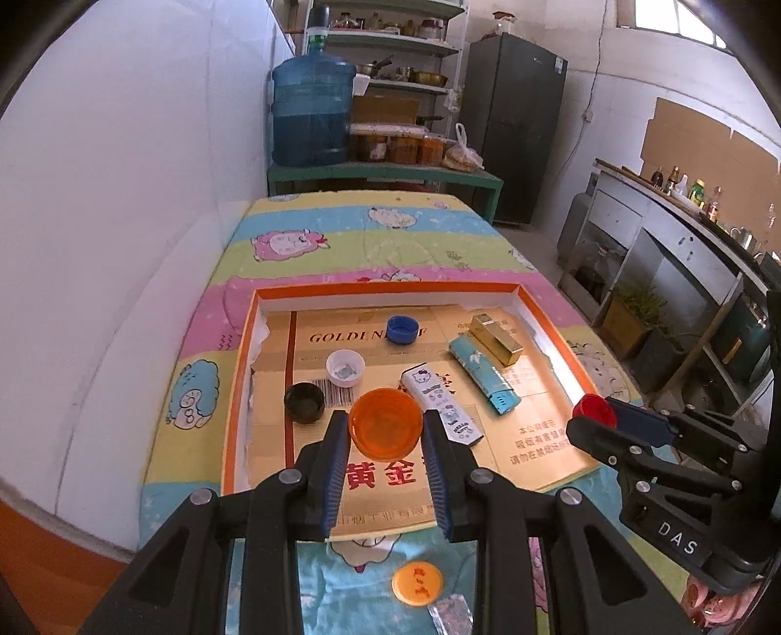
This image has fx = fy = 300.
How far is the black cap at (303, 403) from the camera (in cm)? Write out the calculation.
Real size ≈ 3.0 cm
Endpoints: (284, 406), (325, 401)
Size in the image = √((325 − 284)² + (406 − 401)²) = 41 px
Distance from the camera = focal length × real size / size in the image = 300 × 3.0 / 41 = 22.0 cm
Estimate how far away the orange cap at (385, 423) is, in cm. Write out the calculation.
Real size ≈ 3.1 cm
Endpoints: (385, 387), (385, 462)
Size in the image = 462 − 387 = 75 px
Distance from the camera = focal length × real size / size in the image = 300 × 3.1 / 75 = 12.4 cm
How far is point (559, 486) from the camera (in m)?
0.187
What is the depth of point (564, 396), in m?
0.253
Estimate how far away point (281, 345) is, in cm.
26.4
